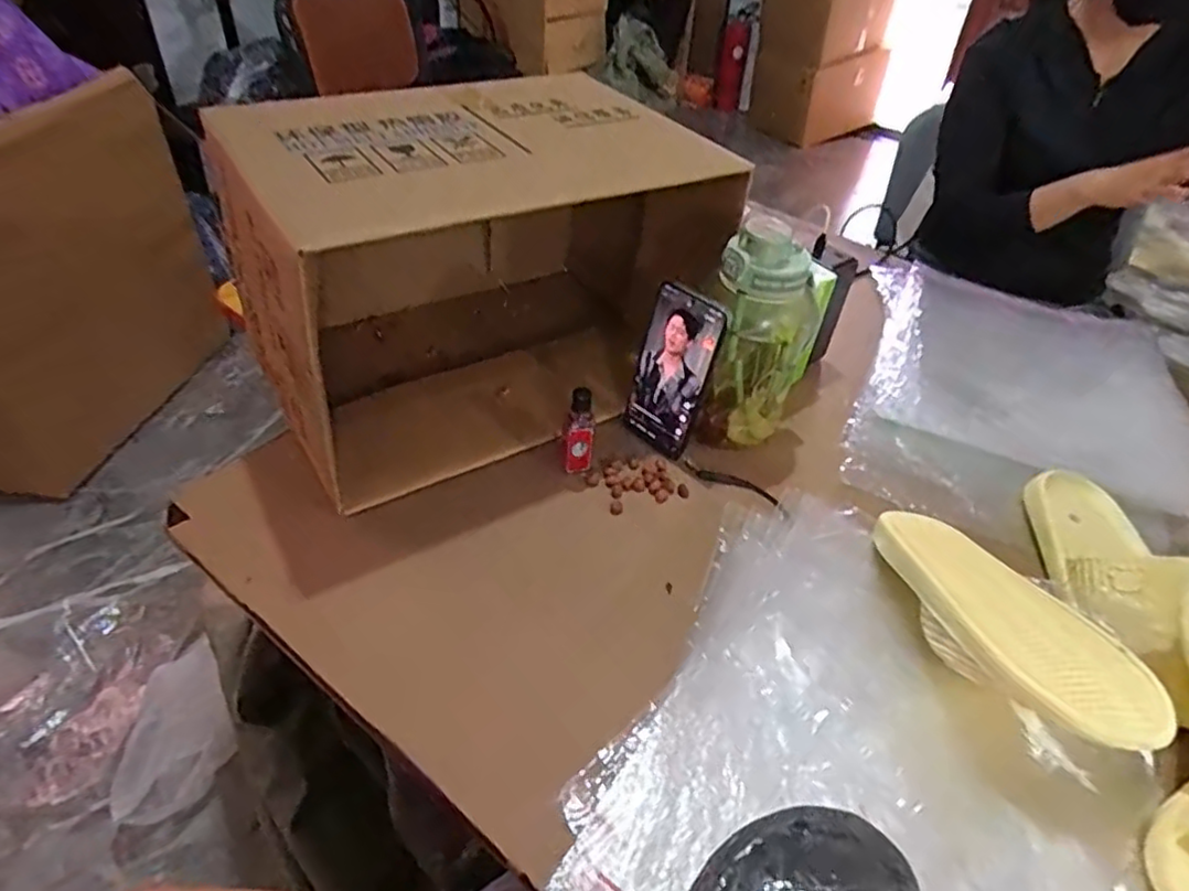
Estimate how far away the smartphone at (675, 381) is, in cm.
65.4
